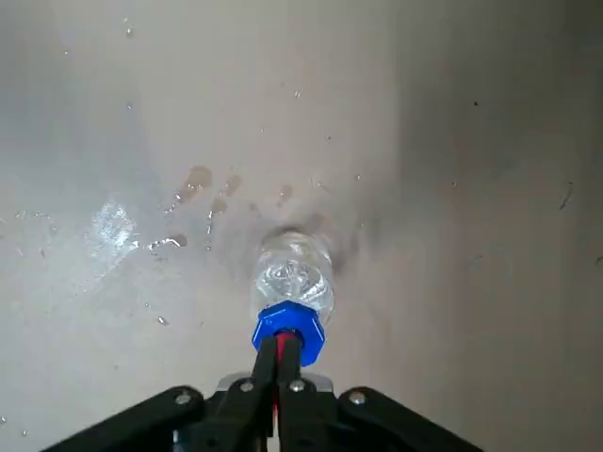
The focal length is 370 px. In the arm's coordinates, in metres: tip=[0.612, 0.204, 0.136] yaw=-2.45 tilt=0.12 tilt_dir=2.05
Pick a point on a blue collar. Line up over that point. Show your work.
Blue collar: at (288, 325)
Where the gripper would land: (286, 330)
Error right in the picture ≈ 0.001 m
Error up in the picture ≈ 0.003 m
Picture right, in the arm's axes = (cos(yaw), sin(yaw)) = (cos(-2.45), sin(-2.45)) = (-0.770, -0.638)
Picture up, in the arm's axes = (-sin(yaw), cos(yaw)) = (0.638, -0.770)
Move = error right * picture right + error up * picture up = 0.001 * (-0.770, -0.638) + 0.003 * (0.638, -0.770) = (0.001, -0.003) m
Goal = tip + move = (0.612, 0.204) + (0.001, -0.003) = (0.613, 0.201) m
Length of the move = sqrt(0.001^2 + (-0.003)^2) = 0.003 m
Lined up before moving (within 0.02 m)? 0.003 < 0.02, so yes
